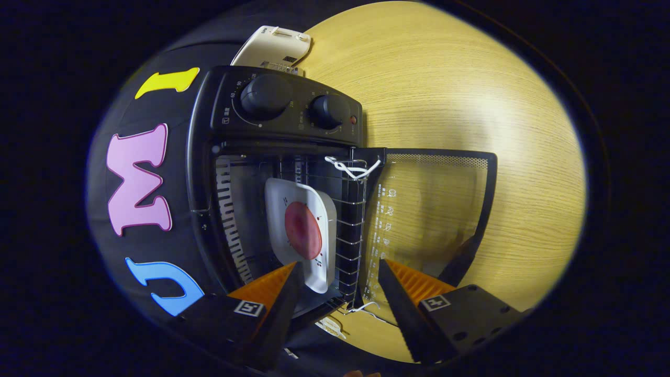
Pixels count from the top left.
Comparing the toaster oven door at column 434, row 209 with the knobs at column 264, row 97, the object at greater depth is the toaster oven door.
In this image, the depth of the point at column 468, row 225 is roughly 0.123 m.
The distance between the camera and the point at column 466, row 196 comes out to 0.127 m.
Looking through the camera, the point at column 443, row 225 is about 0.141 m away.
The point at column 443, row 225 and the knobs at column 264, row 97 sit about 0.198 m from each other.
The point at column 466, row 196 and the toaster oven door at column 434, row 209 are 0.037 m apart.
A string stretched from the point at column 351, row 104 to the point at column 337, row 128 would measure 0.043 m.
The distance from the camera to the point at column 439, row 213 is 0.144 m.
